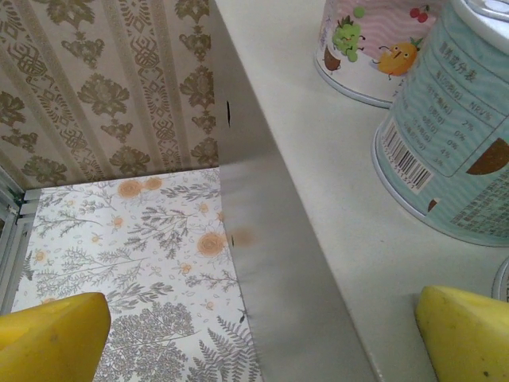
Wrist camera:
Q: From fingertips to the teal can @ [441, 145], what's the distance?
[A] 0.023m [B] 0.074m [C] 0.132m [D] 0.041m
A: [B] 0.074m
